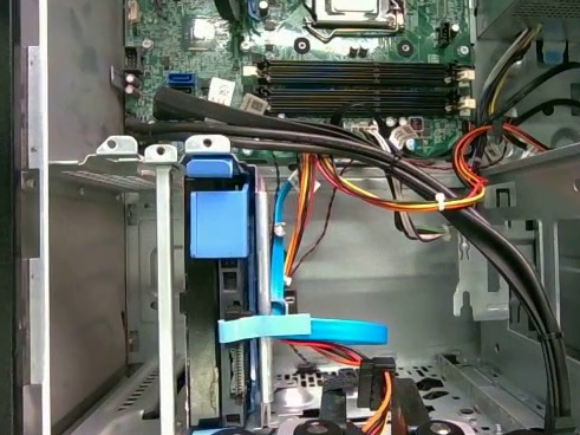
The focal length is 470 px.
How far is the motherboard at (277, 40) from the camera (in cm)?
33.6
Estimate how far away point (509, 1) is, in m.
0.307
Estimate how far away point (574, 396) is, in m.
0.229
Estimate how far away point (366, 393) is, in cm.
20.6
